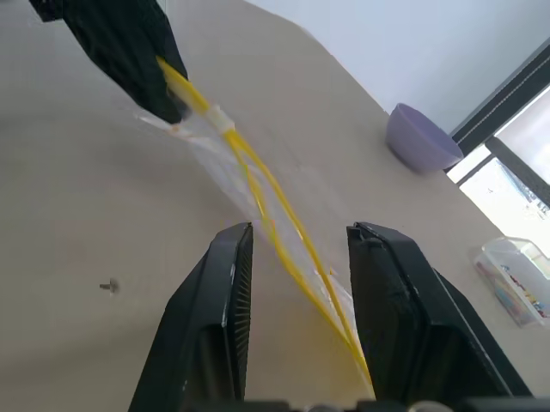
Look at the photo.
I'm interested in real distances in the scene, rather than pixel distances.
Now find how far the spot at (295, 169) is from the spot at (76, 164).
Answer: 20.0 centimeters
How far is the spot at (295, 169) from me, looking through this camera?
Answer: 33.3 centimeters
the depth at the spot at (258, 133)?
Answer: 34.4 centimeters
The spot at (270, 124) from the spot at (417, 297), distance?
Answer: 32.9 centimeters
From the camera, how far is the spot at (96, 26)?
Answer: 13.3 centimeters
